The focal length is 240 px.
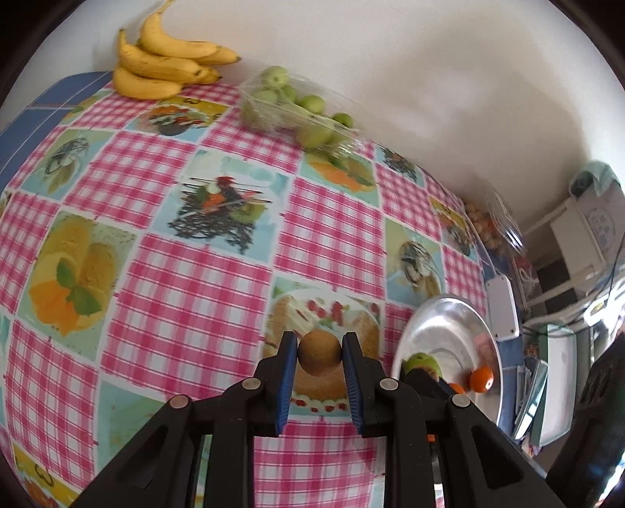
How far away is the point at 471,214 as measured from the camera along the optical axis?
1.427ft

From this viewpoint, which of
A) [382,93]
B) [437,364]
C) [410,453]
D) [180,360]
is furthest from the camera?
[382,93]

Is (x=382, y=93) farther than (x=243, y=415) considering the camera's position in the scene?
Yes

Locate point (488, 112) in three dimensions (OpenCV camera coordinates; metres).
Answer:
(0.331, -0.313, 0.290)

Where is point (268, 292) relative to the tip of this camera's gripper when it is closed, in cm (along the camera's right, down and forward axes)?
(-4.0, -2.0, 6.7)

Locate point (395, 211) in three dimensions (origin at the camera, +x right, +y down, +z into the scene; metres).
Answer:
(0.111, -0.088, 0.314)

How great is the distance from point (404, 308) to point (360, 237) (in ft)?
0.31

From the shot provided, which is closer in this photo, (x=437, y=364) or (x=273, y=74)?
(x=437, y=364)

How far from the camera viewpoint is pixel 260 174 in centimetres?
24.3

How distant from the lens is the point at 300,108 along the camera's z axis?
242 mm

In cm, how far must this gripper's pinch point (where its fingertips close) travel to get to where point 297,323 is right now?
7.0

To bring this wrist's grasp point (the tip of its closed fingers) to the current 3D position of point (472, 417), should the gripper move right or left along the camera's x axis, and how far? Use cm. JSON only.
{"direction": "right", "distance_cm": 4.9}

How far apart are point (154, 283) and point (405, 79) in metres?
0.45

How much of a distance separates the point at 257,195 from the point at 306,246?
0.242 feet

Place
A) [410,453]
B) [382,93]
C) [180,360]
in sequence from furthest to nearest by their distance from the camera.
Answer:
[382,93], [180,360], [410,453]

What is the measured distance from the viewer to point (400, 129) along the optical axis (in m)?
0.37

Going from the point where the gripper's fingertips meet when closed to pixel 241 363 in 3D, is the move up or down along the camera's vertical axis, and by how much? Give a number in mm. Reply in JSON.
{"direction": "down", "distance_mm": 32}

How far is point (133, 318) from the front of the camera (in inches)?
5.56

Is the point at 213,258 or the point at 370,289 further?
the point at 370,289

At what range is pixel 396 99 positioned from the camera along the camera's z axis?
0.32 metres

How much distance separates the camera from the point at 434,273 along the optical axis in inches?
11.98

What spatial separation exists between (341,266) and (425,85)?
0.36 metres

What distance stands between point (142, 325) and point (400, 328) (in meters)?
0.24

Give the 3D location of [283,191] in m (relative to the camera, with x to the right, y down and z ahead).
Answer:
(-0.036, -0.090, 0.248)

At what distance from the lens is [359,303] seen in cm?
23.3

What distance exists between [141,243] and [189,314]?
0.256ft

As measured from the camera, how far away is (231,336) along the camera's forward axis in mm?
172
